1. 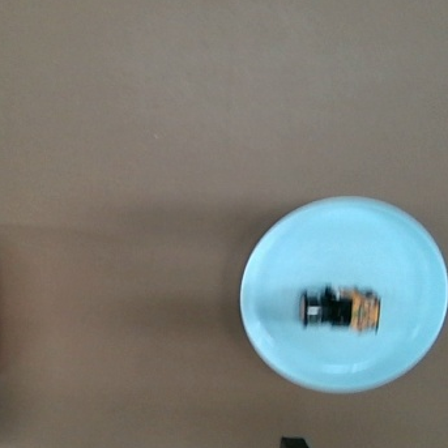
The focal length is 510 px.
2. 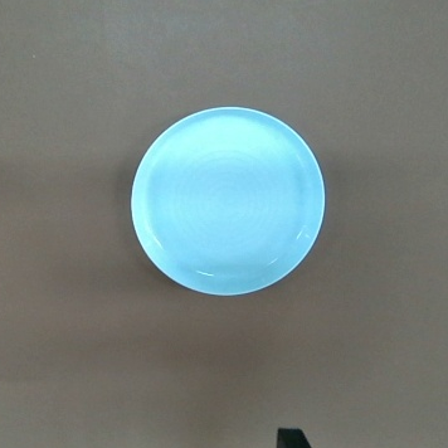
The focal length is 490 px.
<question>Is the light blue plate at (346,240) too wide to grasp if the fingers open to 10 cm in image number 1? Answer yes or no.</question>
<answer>yes</answer>
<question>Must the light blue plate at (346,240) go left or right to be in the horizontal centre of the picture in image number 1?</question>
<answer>left</answer>
